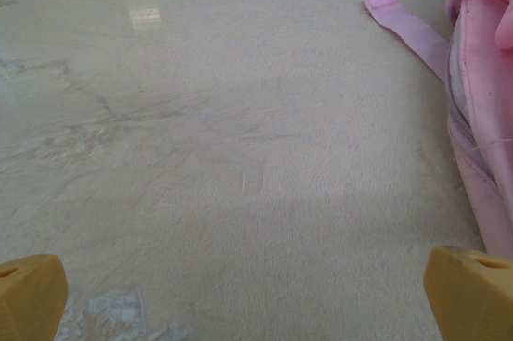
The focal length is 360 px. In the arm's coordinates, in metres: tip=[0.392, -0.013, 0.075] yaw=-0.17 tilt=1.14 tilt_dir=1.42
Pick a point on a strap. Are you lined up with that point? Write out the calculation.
Strap: at (432, 48)
Where the gripper would land if lowered vertically: (245, 319)
Error right in the image ≈ 0.120 m
Error up in the image ≈ 0.156 m
Image right, in the arm's axes = (cos(yaw), sin(yaw)) = (cos(-0.17), sin(-0.17)) = (0.986, -0.169)
Image up, in the arm's axes = (-sin(yaw), cos(yaw)) = (0.169, 0.986)
Move = error right · image right + error up · image up = 0.120 · (0.986, -0.169) + 0.156 · (0.169, 0.986) = (0.145, 0.134) m
Target = tip + move = (0.392, -0.013) + (0.145, 0.134) = (0.537, 0.121) m
Distance to move = √(0.145² + 0.134²) = 0.197 m
Lined up (within 0.02 m)? 0.197 ≥ 0.02, so no
